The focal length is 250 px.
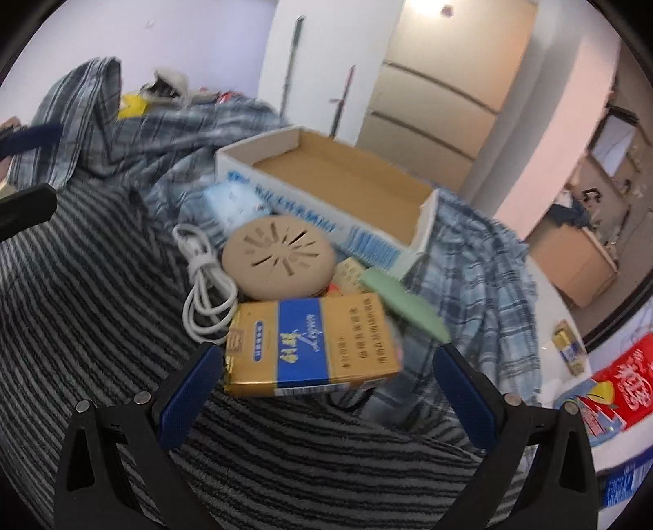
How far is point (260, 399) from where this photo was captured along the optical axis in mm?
118

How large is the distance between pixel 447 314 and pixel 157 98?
63.2cm

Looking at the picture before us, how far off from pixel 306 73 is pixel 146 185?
1.60m

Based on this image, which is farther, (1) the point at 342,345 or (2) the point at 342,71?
(2) the point at 342,71

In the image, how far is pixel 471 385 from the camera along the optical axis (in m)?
0.07

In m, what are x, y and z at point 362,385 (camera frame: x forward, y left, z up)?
(0.112, -0.018, -0.055)

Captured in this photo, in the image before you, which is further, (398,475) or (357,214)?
(357,214)

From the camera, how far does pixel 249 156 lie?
0.29 metres

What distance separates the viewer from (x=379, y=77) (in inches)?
31.32

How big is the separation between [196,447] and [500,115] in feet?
5.84

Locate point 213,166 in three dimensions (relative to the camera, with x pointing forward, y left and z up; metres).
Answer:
(0.295, 0.152, 0.144)

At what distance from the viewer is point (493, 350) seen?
184mm

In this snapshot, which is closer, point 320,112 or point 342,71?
point 342,71

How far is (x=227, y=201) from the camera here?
211mm

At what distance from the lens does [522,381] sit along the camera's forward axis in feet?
0.53

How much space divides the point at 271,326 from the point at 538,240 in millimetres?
1506

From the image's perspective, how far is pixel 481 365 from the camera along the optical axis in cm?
17.6

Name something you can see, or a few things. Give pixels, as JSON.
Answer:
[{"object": "striped cloth", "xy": [102, 285]}]
